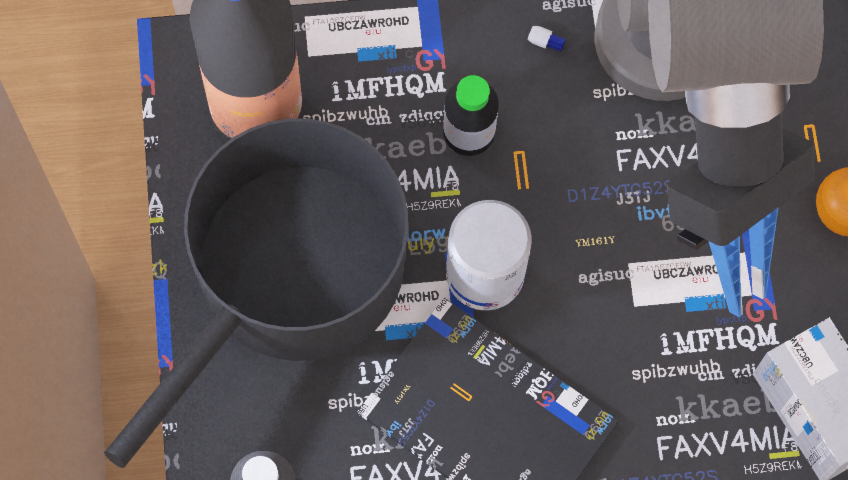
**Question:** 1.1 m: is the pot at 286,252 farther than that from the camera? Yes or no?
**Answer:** yes

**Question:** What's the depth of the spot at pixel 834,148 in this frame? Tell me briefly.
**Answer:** That's 1.95 m.

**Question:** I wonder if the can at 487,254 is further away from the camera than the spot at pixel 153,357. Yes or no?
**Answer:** no

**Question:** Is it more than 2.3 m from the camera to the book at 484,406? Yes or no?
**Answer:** no

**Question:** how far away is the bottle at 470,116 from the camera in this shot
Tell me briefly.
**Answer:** Depth: 1.86 m.

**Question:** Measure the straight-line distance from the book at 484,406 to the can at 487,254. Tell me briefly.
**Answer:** My estimate is 0.15 m.

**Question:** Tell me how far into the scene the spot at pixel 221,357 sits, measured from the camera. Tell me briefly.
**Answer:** It's roughly 1.88 m from the lens.

